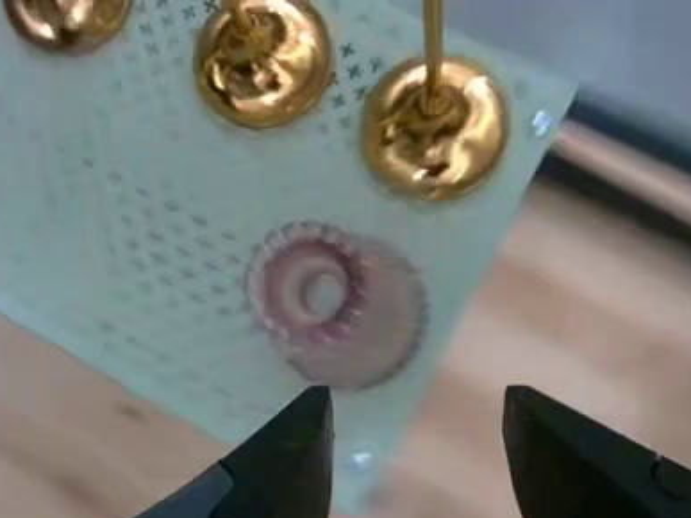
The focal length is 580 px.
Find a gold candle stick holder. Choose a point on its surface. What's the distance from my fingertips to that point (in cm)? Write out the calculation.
Where the fingertips would meet: at (433, 420), depth ≈ 10.9 cm
Gold candle stick holder: at (436, 115), depth ≈ 24.7 cm
Ahead = object depth - fingertip depth = 24.7 - 10.9 = 13.8 cm
Right of the fingertips ≈ 1.5 cm
Down from the fingertips ≈ -10.6 cm
Distance = sqrt(ahead^2 + right^2 + down^2) = sqrt(13.8^2 + 1.5^2 + (-10.6)^2) = 17.5 cm
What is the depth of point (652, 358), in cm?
37.5
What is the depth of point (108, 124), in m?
0.279
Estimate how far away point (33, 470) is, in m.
0.410
